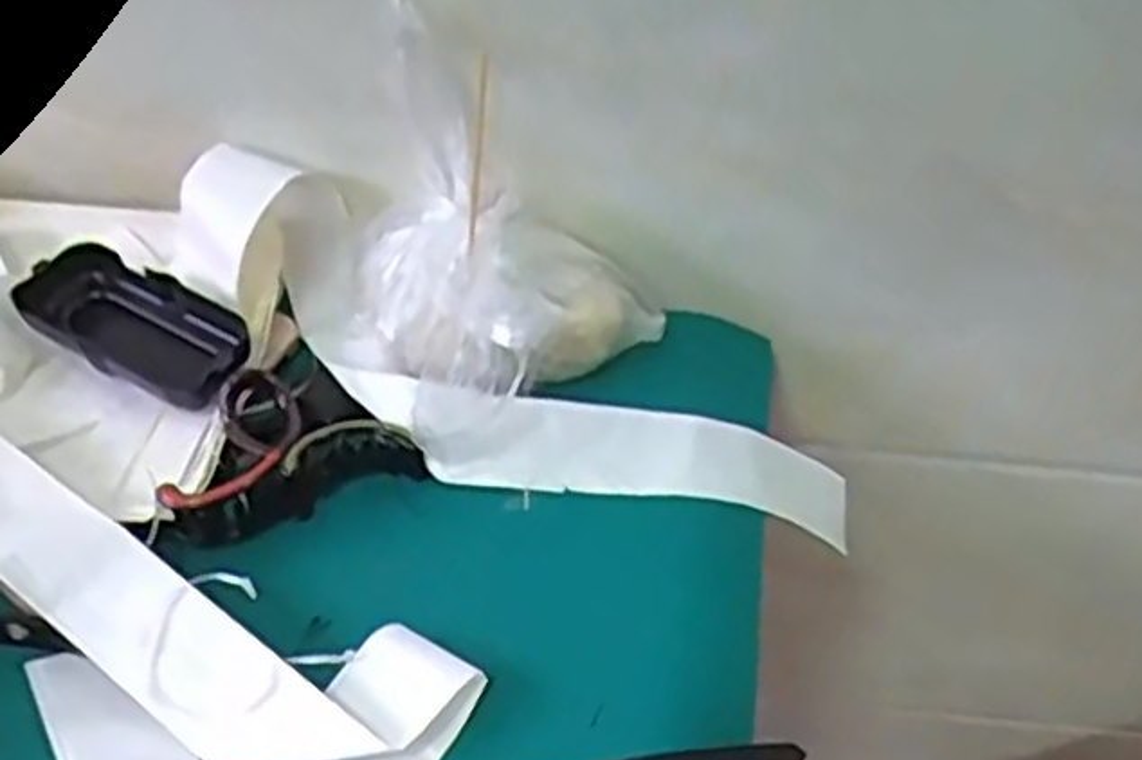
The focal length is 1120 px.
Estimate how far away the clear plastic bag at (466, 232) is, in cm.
50.7
